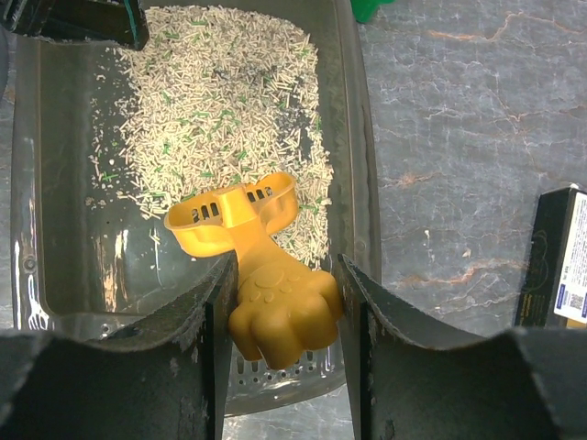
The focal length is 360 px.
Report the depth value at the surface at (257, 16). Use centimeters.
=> Estimated at 33.9 cm.
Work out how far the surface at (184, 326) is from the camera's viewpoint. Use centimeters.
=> About 7.9 cm from the camera.
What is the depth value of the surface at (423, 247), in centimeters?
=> Approximately 35.8 cm.
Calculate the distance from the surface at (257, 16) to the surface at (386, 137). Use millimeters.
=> About 171 mm, straight-line.
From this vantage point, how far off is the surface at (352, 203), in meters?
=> The surface at (352, 203) sits about 0.263 m away.
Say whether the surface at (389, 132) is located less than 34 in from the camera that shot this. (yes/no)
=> Yes.
